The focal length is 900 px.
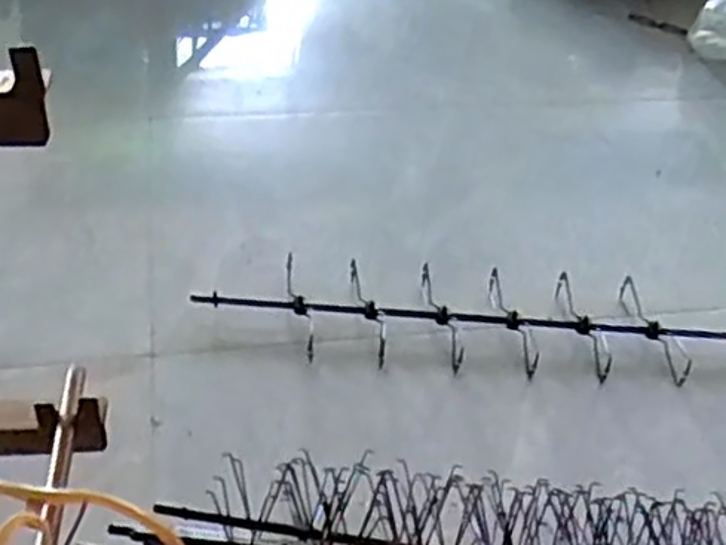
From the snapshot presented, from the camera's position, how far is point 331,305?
1078 millimetres

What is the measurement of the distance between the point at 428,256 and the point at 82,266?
1.464 feet

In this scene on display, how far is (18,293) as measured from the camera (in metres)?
1.097

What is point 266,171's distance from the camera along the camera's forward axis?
133.4 cm

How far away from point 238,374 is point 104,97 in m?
0.806

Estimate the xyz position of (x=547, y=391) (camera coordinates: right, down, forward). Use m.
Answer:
(0.210, 0.136, 1.032)

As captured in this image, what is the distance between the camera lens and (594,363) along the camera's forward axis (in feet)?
3.481

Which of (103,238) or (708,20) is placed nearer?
(103,238)

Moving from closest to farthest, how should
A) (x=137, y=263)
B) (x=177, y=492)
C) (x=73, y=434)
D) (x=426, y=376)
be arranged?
1. (x=73, y=434)
2. (x=177, y=492)
3. (x=426, y=376)
4. (x=137, y=263)

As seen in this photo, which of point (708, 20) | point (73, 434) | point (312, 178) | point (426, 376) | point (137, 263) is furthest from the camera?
point (708, 20)

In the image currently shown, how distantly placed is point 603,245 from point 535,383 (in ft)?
0.673

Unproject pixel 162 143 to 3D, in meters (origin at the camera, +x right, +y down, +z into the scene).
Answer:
(-0.304, -0.196, 1.349)

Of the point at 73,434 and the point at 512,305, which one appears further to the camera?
the point at 512,305

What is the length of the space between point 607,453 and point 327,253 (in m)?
0.415

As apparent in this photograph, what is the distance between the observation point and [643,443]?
3.243 feet

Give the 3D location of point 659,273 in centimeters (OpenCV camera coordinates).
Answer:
(37.8, 0.1, 114.4)

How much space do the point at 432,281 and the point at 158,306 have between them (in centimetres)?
34.1

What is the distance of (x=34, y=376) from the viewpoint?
103.5cm

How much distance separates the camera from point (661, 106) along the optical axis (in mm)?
1542

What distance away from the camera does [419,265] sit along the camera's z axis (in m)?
1.105

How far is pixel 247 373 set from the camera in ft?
3.315

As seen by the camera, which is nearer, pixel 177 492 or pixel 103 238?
pixel 177 492

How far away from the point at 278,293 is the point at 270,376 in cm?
12.0
